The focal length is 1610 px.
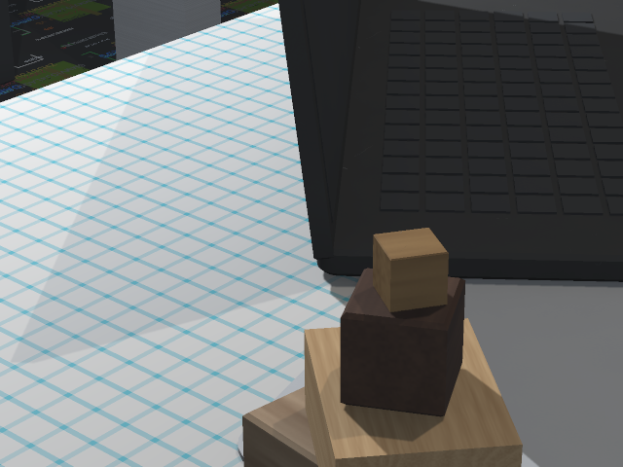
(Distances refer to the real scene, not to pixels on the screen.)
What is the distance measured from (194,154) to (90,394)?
0.707 ft

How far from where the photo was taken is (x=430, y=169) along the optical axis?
2.312 feet

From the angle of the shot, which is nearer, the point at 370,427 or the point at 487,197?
the point at 370,427

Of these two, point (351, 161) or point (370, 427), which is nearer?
point (370, 427)

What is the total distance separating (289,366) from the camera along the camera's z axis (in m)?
0.585

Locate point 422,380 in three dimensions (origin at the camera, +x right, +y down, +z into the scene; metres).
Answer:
(0.031, 0.041, 0.450)

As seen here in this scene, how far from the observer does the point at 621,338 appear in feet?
1.958

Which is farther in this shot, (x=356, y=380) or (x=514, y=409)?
(x=514, y=409)

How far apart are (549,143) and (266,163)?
131mm

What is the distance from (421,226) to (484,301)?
0.049 meters

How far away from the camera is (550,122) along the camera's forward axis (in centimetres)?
75.3

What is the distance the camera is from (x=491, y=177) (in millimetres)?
697

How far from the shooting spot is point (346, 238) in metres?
0.646

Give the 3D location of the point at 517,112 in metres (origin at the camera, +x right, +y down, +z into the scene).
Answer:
(0.098, -0.058, 0.764)

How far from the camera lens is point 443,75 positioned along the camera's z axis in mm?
810

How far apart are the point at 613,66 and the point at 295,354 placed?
309mm

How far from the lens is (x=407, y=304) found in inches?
17.62

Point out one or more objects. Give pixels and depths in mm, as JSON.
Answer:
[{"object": "block", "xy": [410, 269], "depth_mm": 443}]
